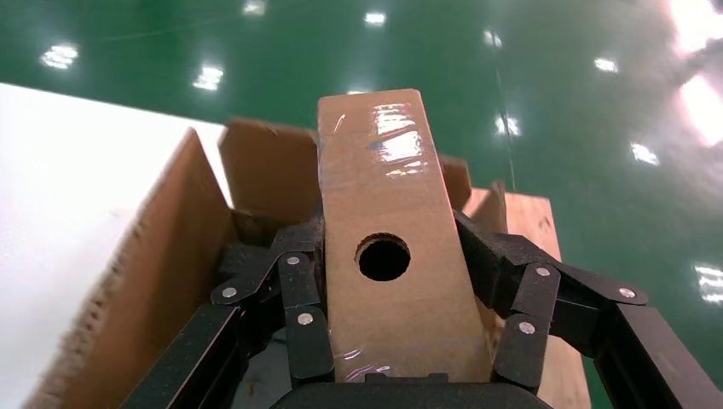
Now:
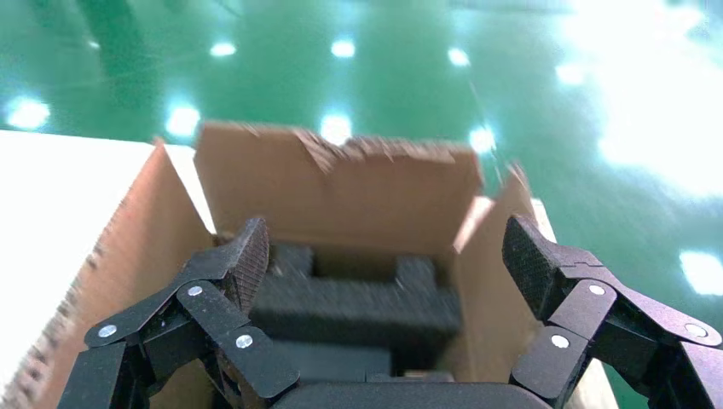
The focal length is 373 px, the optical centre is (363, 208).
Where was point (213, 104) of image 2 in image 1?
[240, 68]
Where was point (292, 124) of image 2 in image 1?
[315, 98]
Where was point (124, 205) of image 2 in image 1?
[162, 187]
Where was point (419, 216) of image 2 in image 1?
hidden
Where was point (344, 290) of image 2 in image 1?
hidden
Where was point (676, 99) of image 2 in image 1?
[710, 103]
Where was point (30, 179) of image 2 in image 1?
[71, 132]
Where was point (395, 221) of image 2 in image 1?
hidden
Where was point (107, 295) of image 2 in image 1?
[145, 261]
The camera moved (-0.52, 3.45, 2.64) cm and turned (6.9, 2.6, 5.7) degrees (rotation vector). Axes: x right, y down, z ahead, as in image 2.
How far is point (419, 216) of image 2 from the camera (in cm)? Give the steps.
Match in image 1: hidden, so can't triangulate
Estimated depth ≈ 39.2 cm
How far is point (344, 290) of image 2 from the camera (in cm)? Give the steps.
Match in image 1: hidden, so can't triangulate
Estimated depth ≈ 40.0 cm
